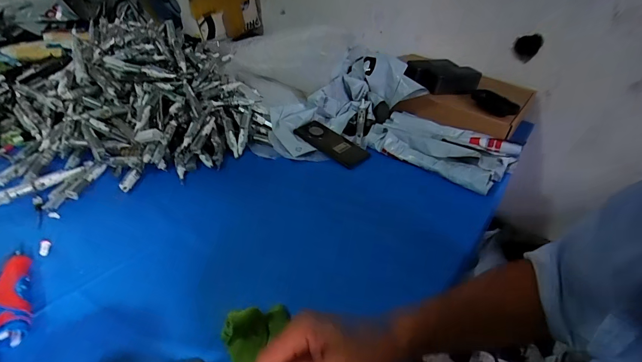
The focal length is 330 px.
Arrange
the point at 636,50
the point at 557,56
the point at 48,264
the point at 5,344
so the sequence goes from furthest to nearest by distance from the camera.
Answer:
the point at 557,56 → the point at 636,50 → the point at 48,264 → the point at 5,344

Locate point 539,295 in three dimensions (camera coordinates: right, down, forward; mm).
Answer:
(226, 118, 344)

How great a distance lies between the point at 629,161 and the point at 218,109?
0.978 meters

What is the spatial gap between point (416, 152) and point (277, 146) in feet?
0.925

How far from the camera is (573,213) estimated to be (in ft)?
2.903

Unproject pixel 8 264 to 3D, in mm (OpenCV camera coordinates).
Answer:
(-411, 109, 437)

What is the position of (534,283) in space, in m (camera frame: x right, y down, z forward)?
(0.219, 0.105, 0.341)

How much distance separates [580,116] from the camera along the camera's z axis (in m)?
0.836

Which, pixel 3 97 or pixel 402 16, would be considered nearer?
pixel 3 97

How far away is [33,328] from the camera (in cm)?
38.3

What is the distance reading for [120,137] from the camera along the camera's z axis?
656 millimetres

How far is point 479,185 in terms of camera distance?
626 millimetres

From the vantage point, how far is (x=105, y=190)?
0.580 meters

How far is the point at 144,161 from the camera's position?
0.613m

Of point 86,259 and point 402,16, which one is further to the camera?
point 402,16

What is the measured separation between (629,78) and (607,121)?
0.333ft

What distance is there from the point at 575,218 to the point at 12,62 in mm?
1640

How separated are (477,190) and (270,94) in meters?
0.534

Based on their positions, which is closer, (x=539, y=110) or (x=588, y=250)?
(x=588, y=250)

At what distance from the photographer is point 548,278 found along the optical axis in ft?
1.117

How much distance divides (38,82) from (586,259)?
0.997 meters

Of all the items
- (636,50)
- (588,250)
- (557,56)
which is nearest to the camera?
(588,250)

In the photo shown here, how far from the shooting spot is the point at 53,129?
0.655m
